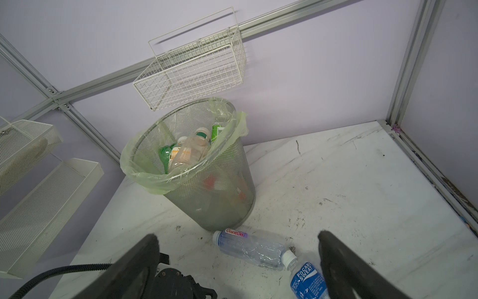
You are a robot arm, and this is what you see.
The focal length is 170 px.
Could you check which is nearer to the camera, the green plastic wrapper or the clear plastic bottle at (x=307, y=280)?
the clear plastic bottle
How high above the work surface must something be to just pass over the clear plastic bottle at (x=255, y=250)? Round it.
approx. 2 inches
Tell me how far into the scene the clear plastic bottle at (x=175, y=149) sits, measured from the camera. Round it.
approx. 16 inches
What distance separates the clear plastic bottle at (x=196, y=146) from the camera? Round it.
approx. 14 inches
